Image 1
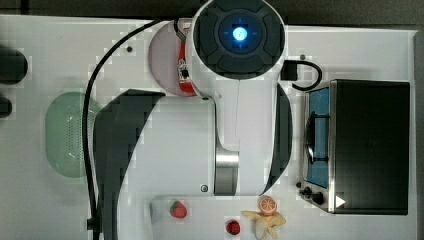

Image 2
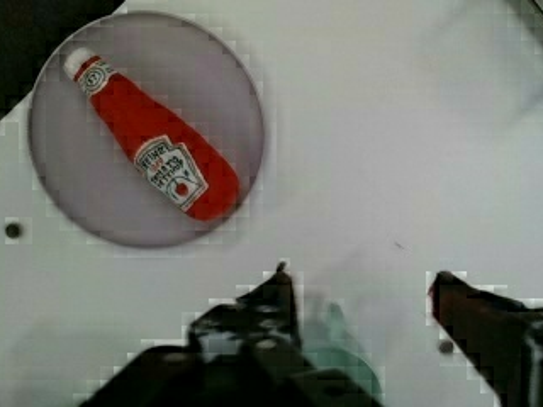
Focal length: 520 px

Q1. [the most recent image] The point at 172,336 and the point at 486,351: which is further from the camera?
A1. The point at 172,336

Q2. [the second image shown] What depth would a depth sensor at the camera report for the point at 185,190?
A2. 0.501 m

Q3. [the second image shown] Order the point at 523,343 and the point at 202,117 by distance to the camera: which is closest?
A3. The point at 523,343

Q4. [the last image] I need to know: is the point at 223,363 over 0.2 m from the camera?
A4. No

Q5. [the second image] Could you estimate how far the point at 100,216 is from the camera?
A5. 0.540 m

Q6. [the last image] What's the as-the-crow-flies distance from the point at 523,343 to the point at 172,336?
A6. 0.483 m

